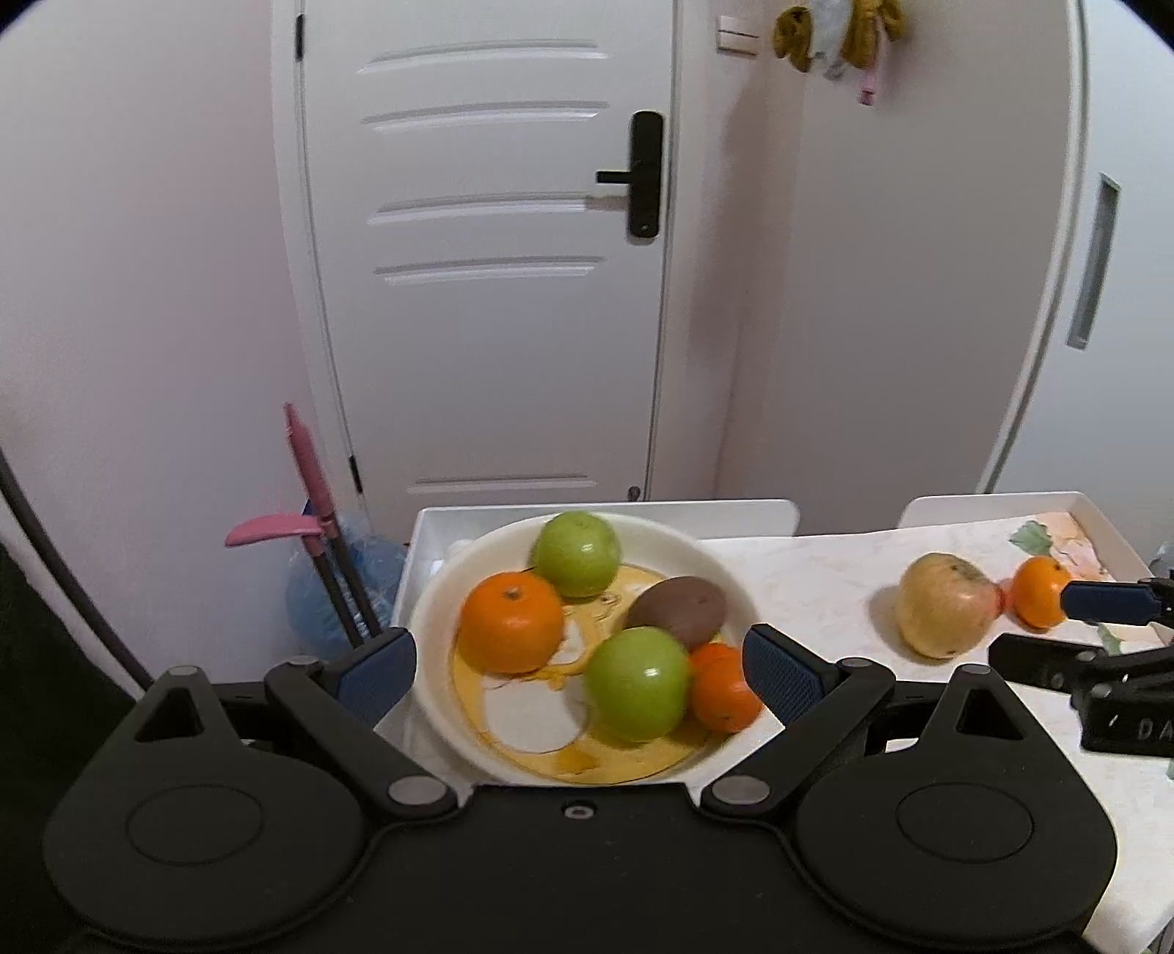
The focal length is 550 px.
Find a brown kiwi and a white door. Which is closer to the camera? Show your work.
Brown kiwi: at (678, 606), depth ≈ 29.3 cm
White door: at (498, 293), depth ≈ 109.6 cm
Compare the depths: 29.3 < 109.6
Closer: brown kiwi
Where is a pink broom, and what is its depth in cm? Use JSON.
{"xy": [312, 478], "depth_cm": 44.2}
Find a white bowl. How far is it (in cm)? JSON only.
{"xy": [440, 586], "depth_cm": 30.7}
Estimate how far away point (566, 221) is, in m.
1.015
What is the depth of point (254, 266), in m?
0.840
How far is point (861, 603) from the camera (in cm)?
34.9
